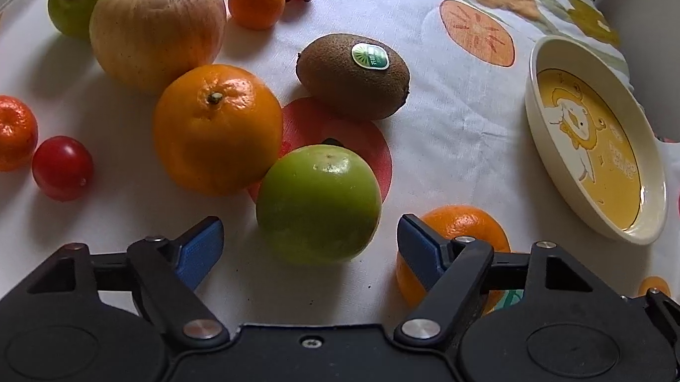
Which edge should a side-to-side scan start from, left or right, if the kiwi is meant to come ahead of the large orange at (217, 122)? right
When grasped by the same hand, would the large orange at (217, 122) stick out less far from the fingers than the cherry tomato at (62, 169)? no
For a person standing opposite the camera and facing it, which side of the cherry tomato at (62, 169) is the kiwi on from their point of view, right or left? left
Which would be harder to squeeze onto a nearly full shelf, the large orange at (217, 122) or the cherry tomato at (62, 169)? the large orange
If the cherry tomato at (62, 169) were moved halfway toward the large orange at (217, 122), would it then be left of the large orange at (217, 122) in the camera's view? yes
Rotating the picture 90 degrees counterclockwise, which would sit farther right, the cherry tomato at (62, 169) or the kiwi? the cherry tomato
